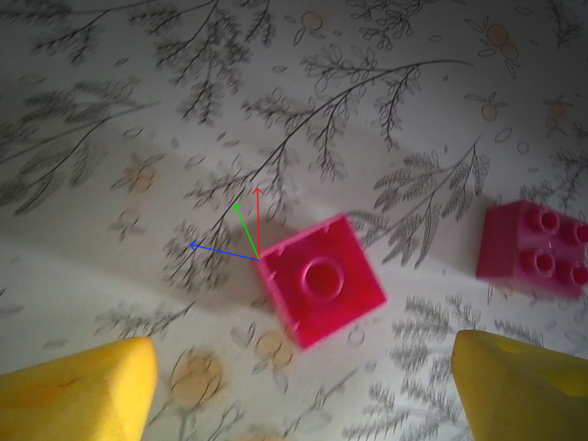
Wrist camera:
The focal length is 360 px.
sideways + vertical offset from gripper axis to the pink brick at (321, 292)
5 mm right, 4 mm up

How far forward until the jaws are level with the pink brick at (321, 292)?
approx. 20 mm

